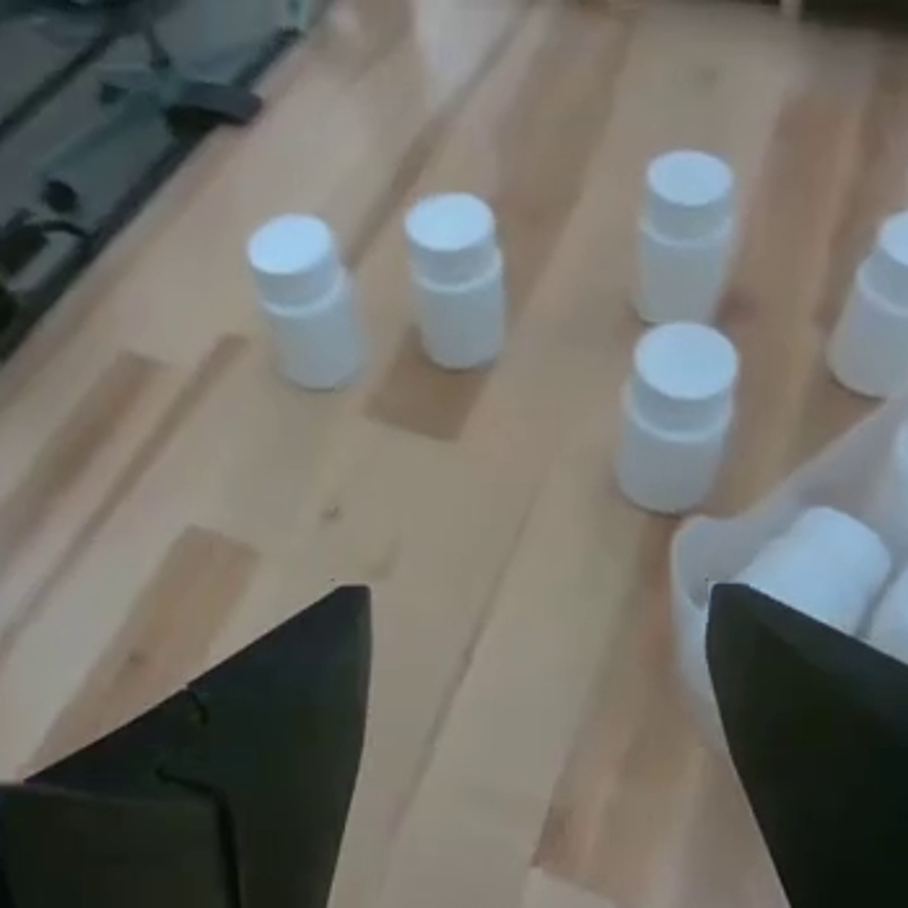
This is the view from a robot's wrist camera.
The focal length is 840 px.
Seen from the camera, the white cap located at (686, 180) lies at a depth of 34.4 centimetres.
The width across the white cap located at (686, 180) works out to 3.4 centimetres.
The true width of the bottle located at (307, 289) is 3.7 centimetres.
Along its longest axis, the bottle located at (307, 289) measures 7.6 centimetres.
In the real scene, the white cap located at (686, 180) and the bottle located at (307, 289) are separated by 16.1 centimetres, point to point.
By my estimate, the bottle located at (307, 289) is 34.0 centimetres from the camera.
